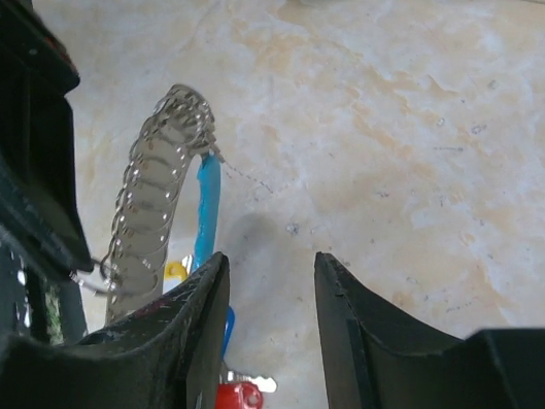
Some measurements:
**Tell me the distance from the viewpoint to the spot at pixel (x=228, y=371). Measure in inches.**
10.1

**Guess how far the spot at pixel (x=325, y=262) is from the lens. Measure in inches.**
5.2

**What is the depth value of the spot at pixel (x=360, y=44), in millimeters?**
323

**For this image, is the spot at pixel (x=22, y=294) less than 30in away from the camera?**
yes

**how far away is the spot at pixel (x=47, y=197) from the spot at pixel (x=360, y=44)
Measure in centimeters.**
26.5

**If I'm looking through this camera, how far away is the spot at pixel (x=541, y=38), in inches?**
11.3

